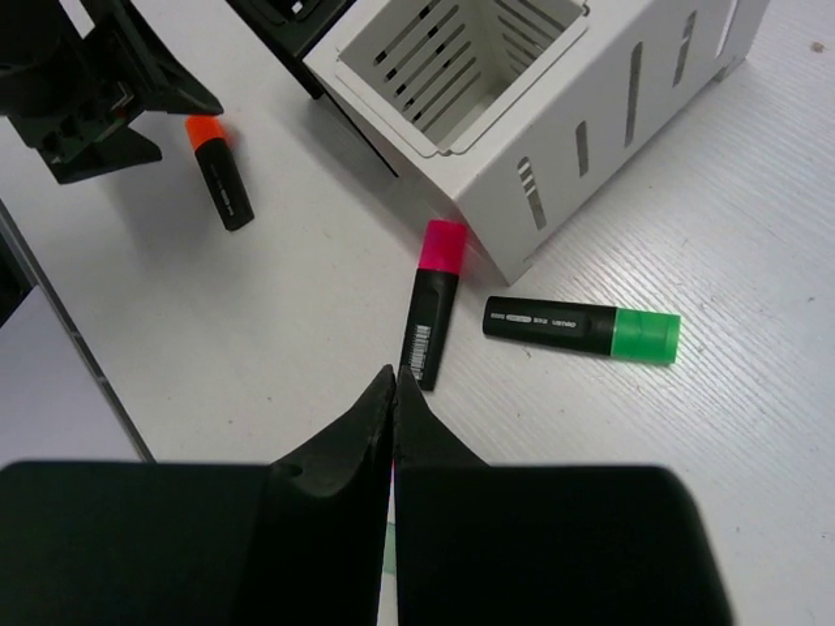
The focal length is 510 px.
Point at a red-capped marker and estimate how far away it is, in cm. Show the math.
Pixel: (445, 241)
Endpoints: (411, 300), (452, 309)
Apparent size = sqrt((452 - 411)^2 + (309 - 300)^2) = 42 px
Real size ≈ 2.6 cm
Depth = focal length * real size / apparent size = 510 * 2.6 / 42 = 31.6 cm
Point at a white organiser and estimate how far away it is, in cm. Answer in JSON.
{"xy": [512, 103], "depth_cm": 19.1}
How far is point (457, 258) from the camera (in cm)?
31.4
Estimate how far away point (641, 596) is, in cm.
2.9
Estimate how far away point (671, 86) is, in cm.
24.8
